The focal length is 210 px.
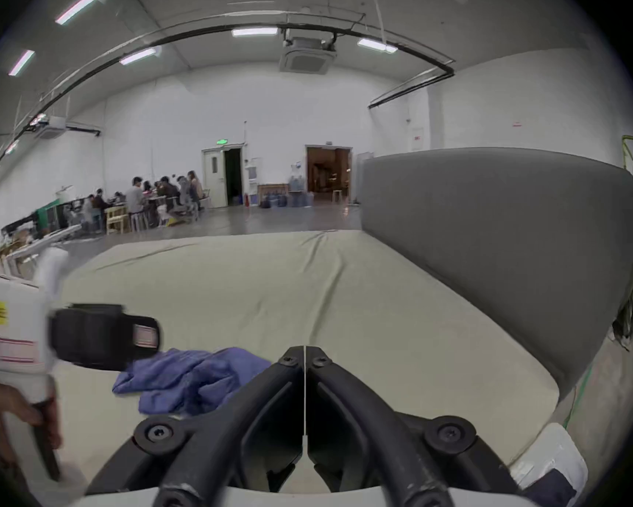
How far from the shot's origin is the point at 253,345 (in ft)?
1.409

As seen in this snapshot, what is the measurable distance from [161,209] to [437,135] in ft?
28.545

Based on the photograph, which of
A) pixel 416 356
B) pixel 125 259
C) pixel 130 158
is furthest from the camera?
pixel 130 158

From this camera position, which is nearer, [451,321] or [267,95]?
[451,321]

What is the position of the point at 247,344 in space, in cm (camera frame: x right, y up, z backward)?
(-15.6, -20.8, -43.1)

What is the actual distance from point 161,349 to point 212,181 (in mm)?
7145

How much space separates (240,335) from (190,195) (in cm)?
502.1

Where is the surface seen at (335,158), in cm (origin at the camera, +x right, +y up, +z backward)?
(72.8, 355.7, -731.7)

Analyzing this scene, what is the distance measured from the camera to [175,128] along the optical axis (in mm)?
5133

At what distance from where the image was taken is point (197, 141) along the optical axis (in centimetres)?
552.6

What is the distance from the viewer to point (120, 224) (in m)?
3.477

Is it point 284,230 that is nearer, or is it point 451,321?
point 451,321

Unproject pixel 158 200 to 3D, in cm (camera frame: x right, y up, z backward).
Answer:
(-363.9, 124.9, -382.8)

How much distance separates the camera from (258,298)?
0.623 meters

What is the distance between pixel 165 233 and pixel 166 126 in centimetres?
467.4

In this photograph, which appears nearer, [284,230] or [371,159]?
[371,159]

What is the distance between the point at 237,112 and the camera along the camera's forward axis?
18.150ft

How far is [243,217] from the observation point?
16.233 feet

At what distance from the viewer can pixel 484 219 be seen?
50.6cm

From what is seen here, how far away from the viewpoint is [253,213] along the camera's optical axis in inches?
213.86

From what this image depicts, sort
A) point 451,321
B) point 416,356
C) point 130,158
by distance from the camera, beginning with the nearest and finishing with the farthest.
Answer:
1. point 416,356
2. point 451,321
3. point 130,158

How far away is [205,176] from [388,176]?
270.57 inches

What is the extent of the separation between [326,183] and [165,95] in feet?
23.038
